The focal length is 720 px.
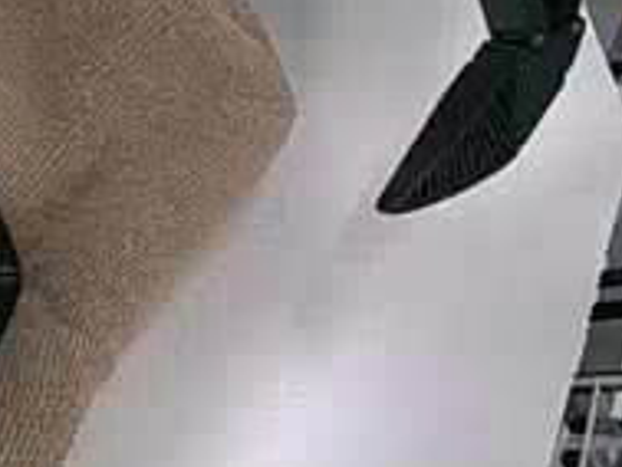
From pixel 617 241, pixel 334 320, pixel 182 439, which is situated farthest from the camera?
pixel 617 241

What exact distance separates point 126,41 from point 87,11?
0.042ft

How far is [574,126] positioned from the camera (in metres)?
0.600

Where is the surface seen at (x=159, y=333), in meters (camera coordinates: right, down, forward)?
(-0.053, 0.035, 0.244)

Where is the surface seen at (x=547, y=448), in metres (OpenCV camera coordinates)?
(0.150, 0.138, 0.461)

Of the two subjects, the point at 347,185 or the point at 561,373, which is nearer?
the point at 347,185

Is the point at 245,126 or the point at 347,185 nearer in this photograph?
the point at 245,126

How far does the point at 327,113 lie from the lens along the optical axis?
0.345 metres

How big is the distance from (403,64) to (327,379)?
7.50 inches

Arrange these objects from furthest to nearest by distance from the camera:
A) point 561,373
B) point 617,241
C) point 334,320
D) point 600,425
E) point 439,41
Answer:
1. point 617,241
2. point 600,425
3. point 561,373
4. point 439,41
5. point 334,320

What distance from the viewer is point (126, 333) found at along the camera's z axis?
0.203m

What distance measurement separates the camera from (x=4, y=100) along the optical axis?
18.4cm

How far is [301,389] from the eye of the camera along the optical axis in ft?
0.964

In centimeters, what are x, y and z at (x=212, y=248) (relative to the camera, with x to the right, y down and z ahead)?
(-3.8, 0.6, 27.1)

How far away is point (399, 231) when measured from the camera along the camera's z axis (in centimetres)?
37.3

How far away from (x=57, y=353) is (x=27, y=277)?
0.023 m

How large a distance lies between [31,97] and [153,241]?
0.052m

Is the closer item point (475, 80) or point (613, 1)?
point (475, 80)

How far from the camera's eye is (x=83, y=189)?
0.657 feet

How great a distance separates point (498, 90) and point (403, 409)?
0.158 m

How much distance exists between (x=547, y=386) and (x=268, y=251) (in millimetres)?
268

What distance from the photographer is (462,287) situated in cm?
41.3

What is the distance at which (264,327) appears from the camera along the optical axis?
0.285 meters
